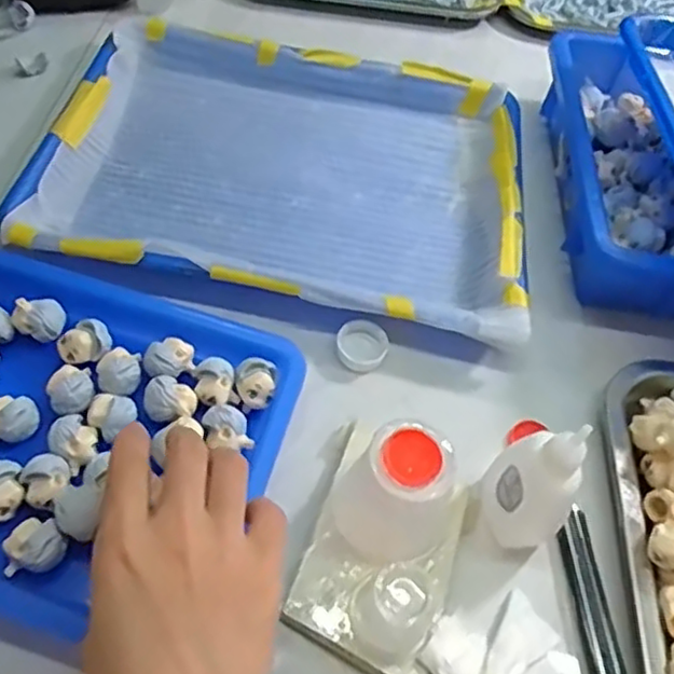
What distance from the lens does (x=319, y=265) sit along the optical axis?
457 mm

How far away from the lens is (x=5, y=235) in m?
0.40

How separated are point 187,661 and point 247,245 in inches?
10.93

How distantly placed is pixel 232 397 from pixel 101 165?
0.21m

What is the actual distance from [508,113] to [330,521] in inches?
13.74

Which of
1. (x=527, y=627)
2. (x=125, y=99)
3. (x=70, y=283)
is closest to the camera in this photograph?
(x=527, y=627)

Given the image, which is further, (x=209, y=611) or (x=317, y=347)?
(x=317, y=347)

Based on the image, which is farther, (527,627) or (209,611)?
(527,627)

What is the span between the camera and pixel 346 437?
38.9 cm

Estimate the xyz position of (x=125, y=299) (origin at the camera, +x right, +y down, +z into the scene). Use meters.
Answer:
(-0.127, -0.023, 0.408)

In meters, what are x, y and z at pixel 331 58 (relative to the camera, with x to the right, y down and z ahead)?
(-0.004, -0.227, 0.546)

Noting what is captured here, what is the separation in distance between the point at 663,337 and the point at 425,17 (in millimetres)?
360

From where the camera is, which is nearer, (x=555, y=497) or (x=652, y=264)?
(x=555, y=497)

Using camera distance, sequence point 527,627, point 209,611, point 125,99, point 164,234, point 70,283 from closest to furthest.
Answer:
point 209,611 → point 527,627 → point 70,283 → point 164,234 → point 125,99

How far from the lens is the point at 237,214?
0.47 meters

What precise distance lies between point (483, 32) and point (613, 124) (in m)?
0.18

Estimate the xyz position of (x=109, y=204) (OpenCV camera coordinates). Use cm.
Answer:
(-15.8, -9.2, 46.6)

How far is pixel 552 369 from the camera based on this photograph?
44.5 cm

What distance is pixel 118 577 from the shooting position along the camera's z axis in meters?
0.25

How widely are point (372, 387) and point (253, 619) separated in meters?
0.18

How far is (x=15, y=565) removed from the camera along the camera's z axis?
0.33m

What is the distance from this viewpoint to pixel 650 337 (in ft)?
1.54

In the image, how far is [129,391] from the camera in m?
0.38
